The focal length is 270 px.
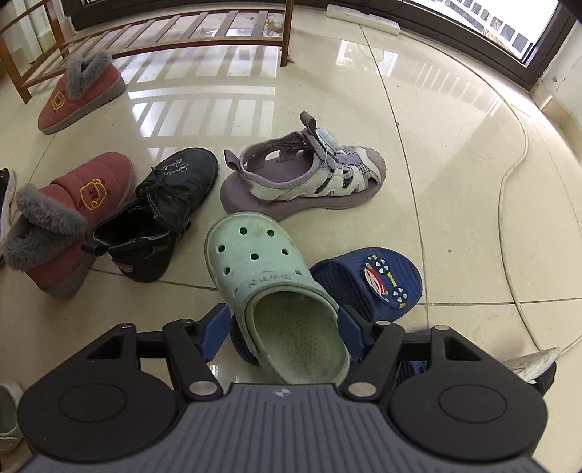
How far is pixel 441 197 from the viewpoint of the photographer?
1.100ft

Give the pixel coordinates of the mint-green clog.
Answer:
(276,291)

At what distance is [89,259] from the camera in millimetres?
247

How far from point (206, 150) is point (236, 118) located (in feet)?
0.303

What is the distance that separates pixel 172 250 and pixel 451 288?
322mm

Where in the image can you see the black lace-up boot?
(160, 215)

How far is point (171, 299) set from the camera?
252 mm

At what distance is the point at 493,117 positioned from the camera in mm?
464

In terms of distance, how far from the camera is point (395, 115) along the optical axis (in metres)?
0.395

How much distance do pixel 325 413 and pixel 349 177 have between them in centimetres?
25.7

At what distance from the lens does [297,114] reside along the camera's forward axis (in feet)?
1.205

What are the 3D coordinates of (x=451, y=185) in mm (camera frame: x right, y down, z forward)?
(253, -89, 347)

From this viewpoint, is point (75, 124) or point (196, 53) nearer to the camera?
point (75, 124)

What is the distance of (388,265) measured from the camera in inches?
9.55

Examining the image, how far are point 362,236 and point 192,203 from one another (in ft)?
0.611

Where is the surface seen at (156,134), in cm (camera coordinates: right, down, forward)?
(-18.2, -15.6, 33.4)

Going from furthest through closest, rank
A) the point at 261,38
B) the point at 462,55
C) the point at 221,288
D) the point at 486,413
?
the point at 462,55, the point at 261,38, the point at 221,288, the point at 486,413

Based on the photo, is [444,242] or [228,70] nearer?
[444,242]

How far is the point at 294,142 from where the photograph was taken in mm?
257
